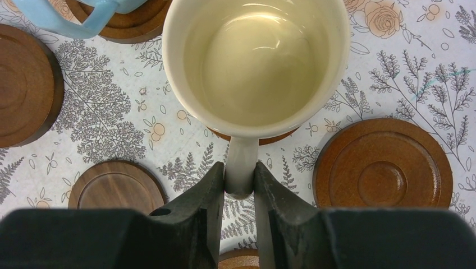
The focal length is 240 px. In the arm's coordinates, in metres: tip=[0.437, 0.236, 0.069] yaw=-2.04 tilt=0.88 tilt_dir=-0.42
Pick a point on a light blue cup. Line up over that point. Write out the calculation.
Light blue cup: at (86, 31)
Spot straight below the gripper: (239, 167)
Gap right in the image ≈ -0.086 m
Gap up in the image ≈ 0.080 m
Image right, in the arm's axes = (cos(yaw), sin(yaw)) = (cos(-2.04), sin(-2.04)) = (-0.452, -0.892)
Image up, in the arm's axes = (-sin(yaw), cos(yaw)) = (0.892, -0.452)
Move = gap right × image right + gap up × image up = -0.086 × (-0.452, -0.892) + 0.080 × (0.892, -0.452) = (0.110, 0.041) m
New position = tip + move = (0.437, 0.236) + (0.110, 0.041) = (0.547, 0.277) m
Distance to move = √(0.110² + 0.041²) = 0.117 m
Already lined up (within 0.02 m)? 0.117 ≥ 0.02, so no
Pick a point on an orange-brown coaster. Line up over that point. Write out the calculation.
Orange-brown coaster: at (382, 165)
Spot straight below the gripper: (239, 167)
Gap right in the image ≈ 0.116 m
Gap up in the image ≈ -0.005 m
Image right, in the arm's axes = (cos(yaw), sin(yaw)) = (cos(-2.04), sin(-2.04)) = (-0.452, -0.892)
Image up, in the arm's axes = (-sin(yaw), cos(yaw)) = (0.892, -0.452)
Move = gap right × image right + gap up × image up = 0.116 × (-0.452, -0.892) + (-0.005) × (0.892, -0.452) = (-0.057, -0.101) m
New position = tip + move = (0.437, 0.236) + (-0.057, -0.101) = (0.380, 0.135) m
Distance to move = √((-0.057)² + (-0.101)²) = 0.116 m
Already lined up (within 0.02 m)? 0.116 ≥ 0.02, so no
